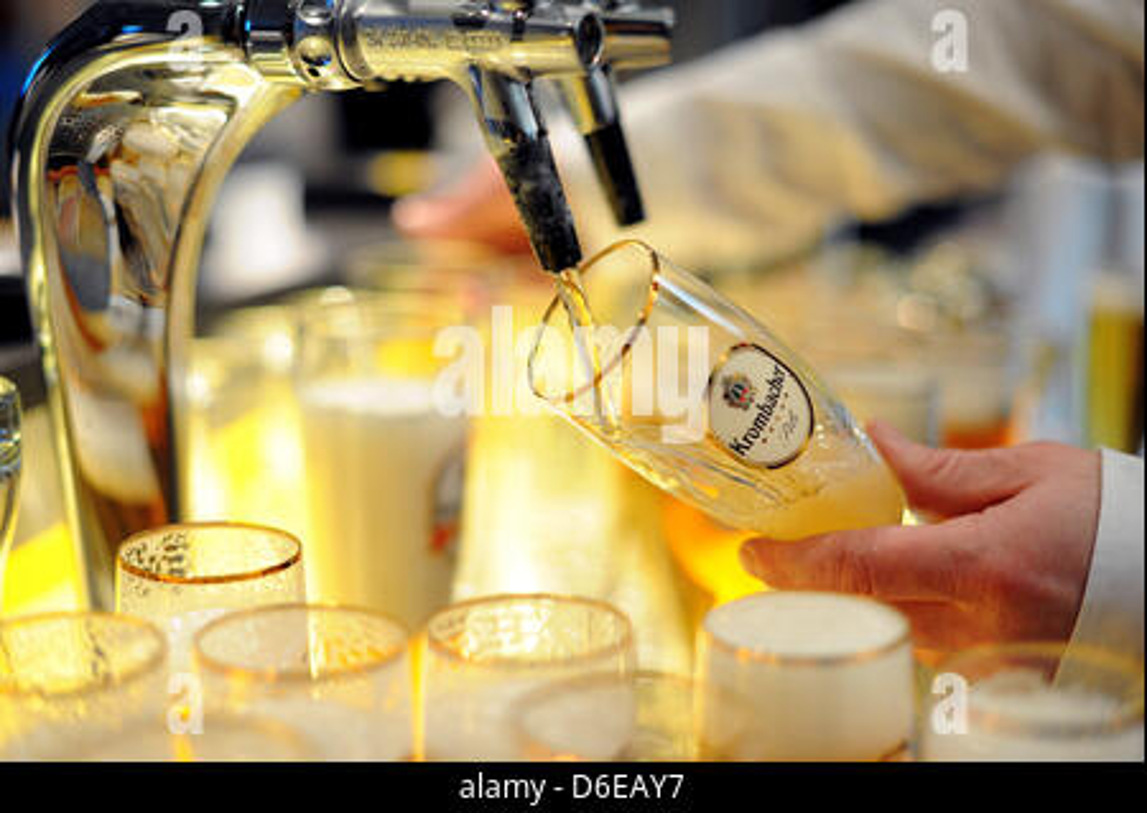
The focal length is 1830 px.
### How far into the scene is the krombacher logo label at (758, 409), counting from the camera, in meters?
Its depth is about 0.60 meters.

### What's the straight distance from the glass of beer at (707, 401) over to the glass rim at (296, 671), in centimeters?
~18 centimeters

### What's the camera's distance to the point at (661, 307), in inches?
24 inches.

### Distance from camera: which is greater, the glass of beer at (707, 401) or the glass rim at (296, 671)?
The glass of beer lies farther out.

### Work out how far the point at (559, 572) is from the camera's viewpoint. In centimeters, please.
82 centimeters or so.

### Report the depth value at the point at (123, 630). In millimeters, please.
The depth is 519 millimeters.

